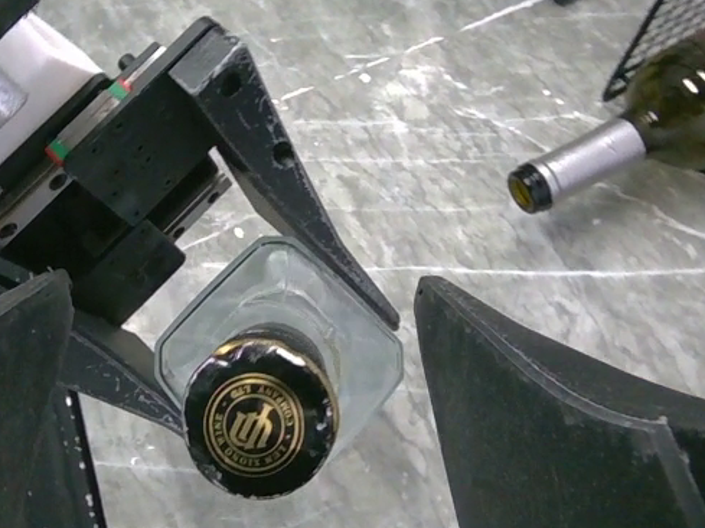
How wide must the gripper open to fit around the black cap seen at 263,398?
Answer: about 2.8 centimetres
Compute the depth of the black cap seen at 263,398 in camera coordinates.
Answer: about 11.1 centimetres
